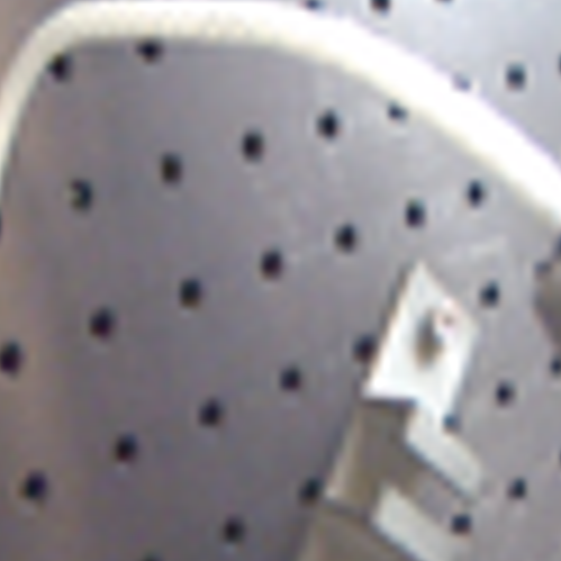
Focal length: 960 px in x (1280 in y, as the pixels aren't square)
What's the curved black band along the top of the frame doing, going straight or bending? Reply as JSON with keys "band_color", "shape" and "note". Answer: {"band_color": "white", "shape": "bending", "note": "the curved band is white or cream, not black"}
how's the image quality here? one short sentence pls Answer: The image is blurry and looks low resolution.
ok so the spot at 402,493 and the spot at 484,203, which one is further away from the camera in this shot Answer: The spot at 484,203 is further away.
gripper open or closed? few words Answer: Can't tell from this view
